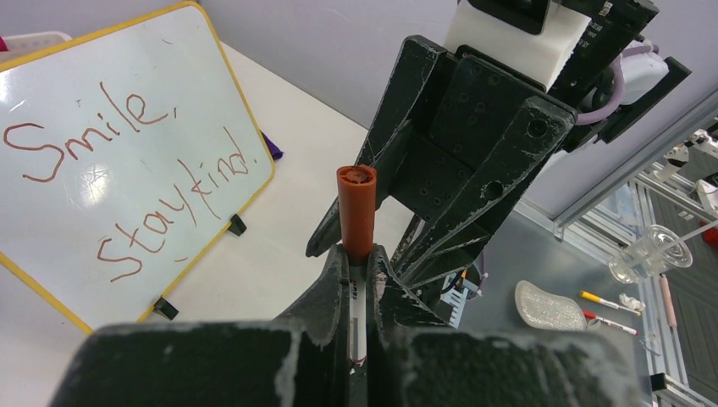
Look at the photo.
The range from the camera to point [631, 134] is 27 inches.
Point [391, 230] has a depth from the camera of 26 inches.
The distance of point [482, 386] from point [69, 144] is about 17 inches.
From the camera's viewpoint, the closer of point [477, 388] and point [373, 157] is point [477, 388].
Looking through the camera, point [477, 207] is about 7 inches away.
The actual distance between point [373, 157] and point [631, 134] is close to 28 inches.
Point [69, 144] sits 14 inches from the camera.
